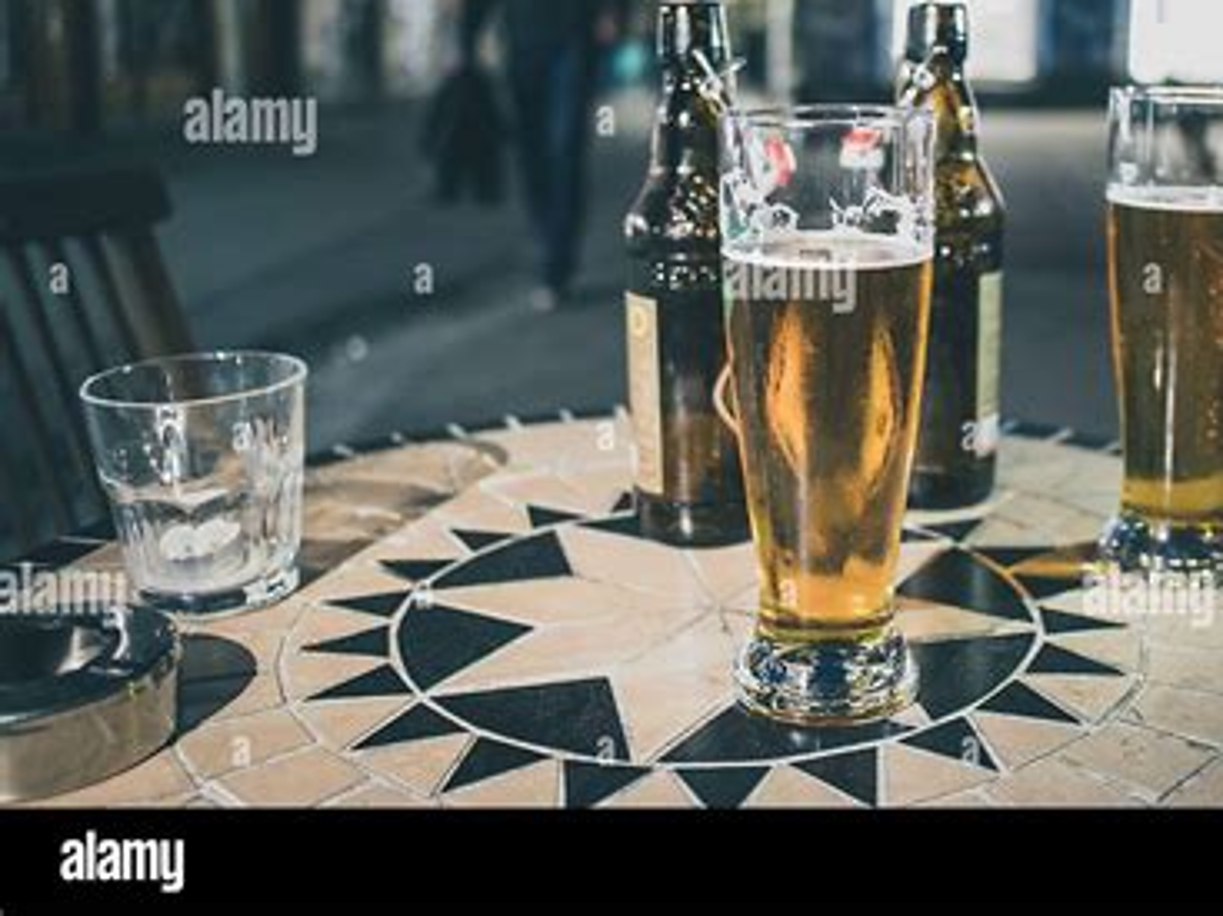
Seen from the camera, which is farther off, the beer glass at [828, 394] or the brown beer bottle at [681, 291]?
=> It's the brown beer bottle.
